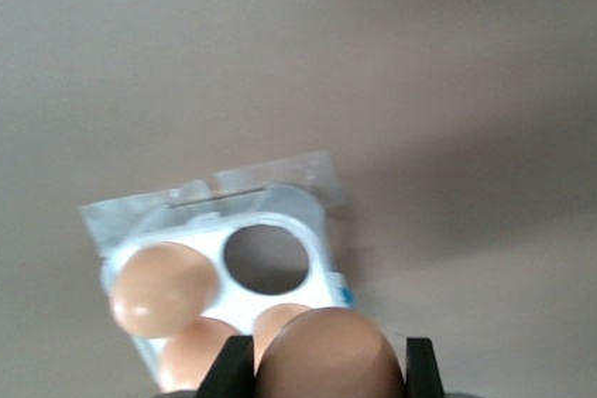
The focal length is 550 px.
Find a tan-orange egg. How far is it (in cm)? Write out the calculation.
Location: (168, 282)
Edge pixels: (130, 258), (192, 320)
Apparent size = sqrt((192 - 130)^2 + (320 - 258)^2) = 88 px
Real size ≈ 3.7 cm
Distance from the camera = focal length * real size / apparent size = 550 * 3.7 / 88 = 23.1 cm
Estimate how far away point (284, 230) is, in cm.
26.0
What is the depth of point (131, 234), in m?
0.27
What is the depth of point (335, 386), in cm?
14.9
